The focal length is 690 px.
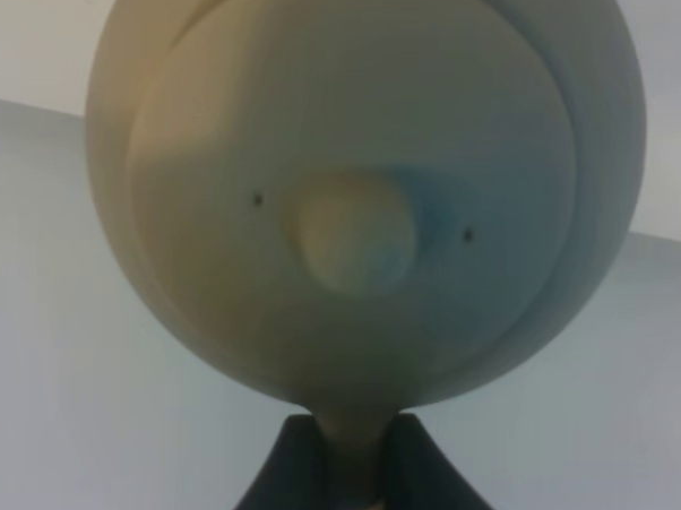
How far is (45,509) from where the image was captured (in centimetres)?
39.4

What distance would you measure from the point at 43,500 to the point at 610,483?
335mm

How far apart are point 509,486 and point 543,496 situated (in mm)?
21

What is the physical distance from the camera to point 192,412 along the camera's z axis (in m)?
0.45

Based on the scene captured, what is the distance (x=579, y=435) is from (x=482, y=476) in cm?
6.9

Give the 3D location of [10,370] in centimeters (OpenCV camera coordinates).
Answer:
(-18.4, 6.5, 39.0)

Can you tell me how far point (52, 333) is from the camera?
403 mm

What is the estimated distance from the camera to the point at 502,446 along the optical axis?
423mm

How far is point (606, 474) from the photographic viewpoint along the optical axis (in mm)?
428

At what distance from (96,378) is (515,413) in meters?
0.26

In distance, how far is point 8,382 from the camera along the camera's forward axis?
38.9 centimetres

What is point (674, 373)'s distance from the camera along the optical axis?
0.45 m

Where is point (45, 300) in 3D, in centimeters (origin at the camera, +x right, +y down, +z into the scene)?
(-17.0, 2.6, 40.1)

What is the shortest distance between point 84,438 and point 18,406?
41 millimetres

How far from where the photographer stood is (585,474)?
1.398 ft

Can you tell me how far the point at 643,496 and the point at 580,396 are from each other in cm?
6.9

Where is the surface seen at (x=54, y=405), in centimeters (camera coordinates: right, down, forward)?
(-16.4, 8.6, 40.0)

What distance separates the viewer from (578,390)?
441 mm
